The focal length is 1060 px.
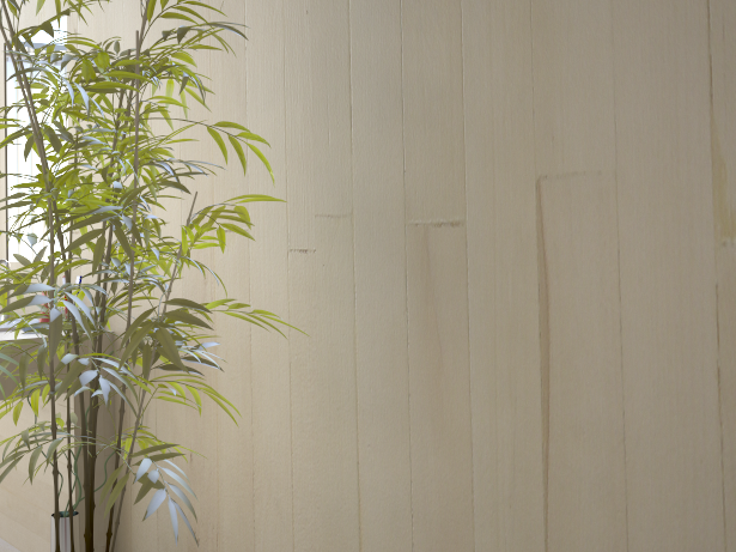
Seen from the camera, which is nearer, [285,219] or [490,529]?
[490,529]

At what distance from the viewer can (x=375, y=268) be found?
2270mm

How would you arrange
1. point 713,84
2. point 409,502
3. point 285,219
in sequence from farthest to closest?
1. point 285,219
2. point 409,502
3. point 713,84

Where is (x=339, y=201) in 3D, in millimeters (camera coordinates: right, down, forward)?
(-64, -166, 2362)

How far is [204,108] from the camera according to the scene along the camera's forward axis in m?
2.84

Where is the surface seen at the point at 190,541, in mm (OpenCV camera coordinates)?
(-490, 732, 2988)

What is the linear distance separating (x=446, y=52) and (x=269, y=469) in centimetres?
116

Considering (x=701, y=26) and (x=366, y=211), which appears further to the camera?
(x=366, y=211)

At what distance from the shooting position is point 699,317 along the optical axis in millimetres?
1631

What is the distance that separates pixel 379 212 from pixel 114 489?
2.52 ft

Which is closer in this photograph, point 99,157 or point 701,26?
point 701,26

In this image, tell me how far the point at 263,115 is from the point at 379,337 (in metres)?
0.68

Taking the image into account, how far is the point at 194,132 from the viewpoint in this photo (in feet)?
9.48

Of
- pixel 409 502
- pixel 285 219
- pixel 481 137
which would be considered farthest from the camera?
pixel 285 219

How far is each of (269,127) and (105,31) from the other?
1052 mm

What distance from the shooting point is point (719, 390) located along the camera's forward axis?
1611mm

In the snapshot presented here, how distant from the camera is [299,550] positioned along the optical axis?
2.55 metres

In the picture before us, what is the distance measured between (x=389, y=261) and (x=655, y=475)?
74 cm

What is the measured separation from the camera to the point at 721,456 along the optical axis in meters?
1.62

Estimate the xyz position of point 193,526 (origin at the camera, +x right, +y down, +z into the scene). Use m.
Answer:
(-0.48, 0.69, 2.97)

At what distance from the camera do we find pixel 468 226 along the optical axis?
6.66ft

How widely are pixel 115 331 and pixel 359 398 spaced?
4.19 ft

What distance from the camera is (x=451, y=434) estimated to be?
6.88ft
